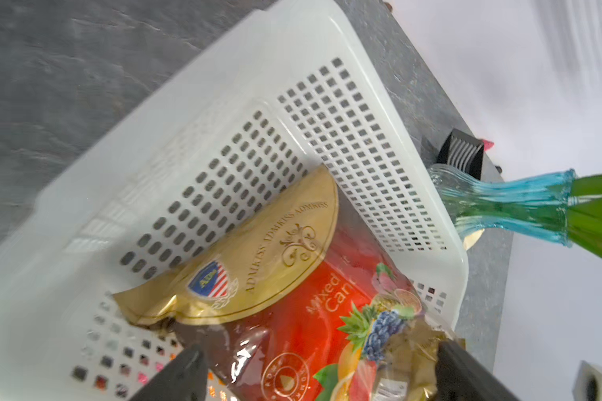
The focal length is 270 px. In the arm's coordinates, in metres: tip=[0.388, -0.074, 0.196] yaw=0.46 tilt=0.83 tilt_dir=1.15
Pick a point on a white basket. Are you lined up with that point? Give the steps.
White basket: pixel (279, 104)
Going straight down, the gripper lands at: (207, 284)
Gap right in the image ≈ 0.073 m
Gap up in the image ≈ 0.143 m
Image right, in the arm's axes = (cos(yaw), sin(yaw)) = (cos(0.46), sin(0.46)) = (0.896, 0.444)
Image up, in the arm's axes = (-sin(yaw), cos(yaw)) = (-0.444, 0.896)
Move = gap right · image right + gap up · image up = 0.073 · (0.896, 0.444) + 0.143 · (-0.444, 0.896) = (0.002, 0.161) m
Goal = tip + move = (0.388, -0.074) + (0.002, 0.161) = (0.390, 0.087) m
Distance to move = √(0.002² + 0.161²) = 0.161 m
Lined up (within 0.02 m)? 0.161 ≥ 0.02, so no
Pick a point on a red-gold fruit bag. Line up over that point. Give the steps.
Red-gold fruit bag: pixel (298, 305)
Going straight down, the gripper lands at: (207, 284)
Gap right in the image ≈ 0.051 m
Gap up in the image ≈ -0.015 m
Image right, in the arm's axes = (cos(yaw), sin(yaw)) = (cos(0.46), sin(0.46)) = (0.896, 0.444)
Image up, in the arm's axes = (-sin(yaw), cos(yaw)) = (-0.444, 0.896)
Move = gap right · image right + gap up · image up = 0.051 · (0.896, 0.444) + (-0.015) · (-0.444, 0.896) = (0.052, 0.009) m
Goal = tip + move = (0.388, -0.074) + (0.052, 0.009) = (0.440, -0.065) m
Distance to move = √(0.052² + 0.009²) = 0.053 m
Lined up to begin with (within 0.02 m)? 0.053 ≥ 0.02, so no
